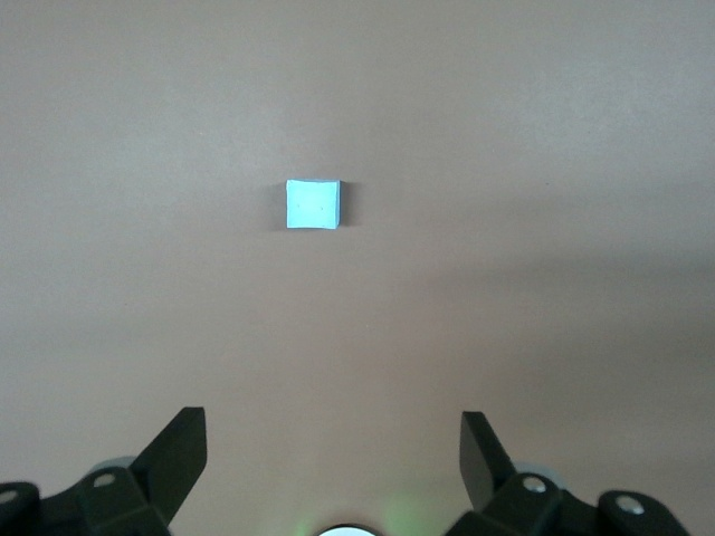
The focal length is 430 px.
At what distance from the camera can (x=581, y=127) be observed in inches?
22.14

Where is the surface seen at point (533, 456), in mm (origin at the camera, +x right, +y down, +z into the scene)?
(267, 284, 667)

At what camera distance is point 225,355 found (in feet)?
2.090

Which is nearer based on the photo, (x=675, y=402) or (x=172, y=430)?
(x=172, y=430)

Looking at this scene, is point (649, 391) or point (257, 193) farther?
point (649, 391)

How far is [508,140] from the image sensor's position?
56.7 centimetres

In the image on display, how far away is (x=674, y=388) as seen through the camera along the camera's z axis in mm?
639

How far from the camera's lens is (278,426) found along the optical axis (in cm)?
66.1

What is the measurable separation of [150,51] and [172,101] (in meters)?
0.064

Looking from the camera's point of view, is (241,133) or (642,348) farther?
(642,348)

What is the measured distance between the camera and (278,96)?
559 mm

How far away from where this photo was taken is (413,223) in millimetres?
593

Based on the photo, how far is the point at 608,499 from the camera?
9.9 cm

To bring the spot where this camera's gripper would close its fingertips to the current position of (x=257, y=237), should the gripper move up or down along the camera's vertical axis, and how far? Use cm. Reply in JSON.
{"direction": "up", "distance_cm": 11.1}

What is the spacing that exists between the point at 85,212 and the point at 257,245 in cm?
24.2

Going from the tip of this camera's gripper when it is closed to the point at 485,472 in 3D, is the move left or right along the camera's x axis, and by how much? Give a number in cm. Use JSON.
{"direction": "right", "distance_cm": 4.5}

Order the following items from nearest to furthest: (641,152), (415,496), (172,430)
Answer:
(172,430) < (641,152) < (415,496)

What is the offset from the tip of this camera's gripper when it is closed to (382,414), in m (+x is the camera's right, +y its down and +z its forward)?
(0.043, 0.153, 0.490)

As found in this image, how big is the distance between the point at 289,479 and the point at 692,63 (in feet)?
2.649

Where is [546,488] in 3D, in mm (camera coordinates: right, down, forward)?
(45, 52, 103)

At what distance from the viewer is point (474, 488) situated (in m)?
0.131

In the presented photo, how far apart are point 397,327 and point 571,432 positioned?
31.8 centimetres

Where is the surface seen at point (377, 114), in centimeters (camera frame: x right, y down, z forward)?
(2.1, -20.6, 56.2)

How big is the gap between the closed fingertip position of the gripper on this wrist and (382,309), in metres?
0.457

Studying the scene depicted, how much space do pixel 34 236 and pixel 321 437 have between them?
50.4 cm

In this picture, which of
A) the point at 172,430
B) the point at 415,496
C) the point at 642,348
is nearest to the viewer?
the point at 172,430

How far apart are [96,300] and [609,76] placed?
76.2 cm
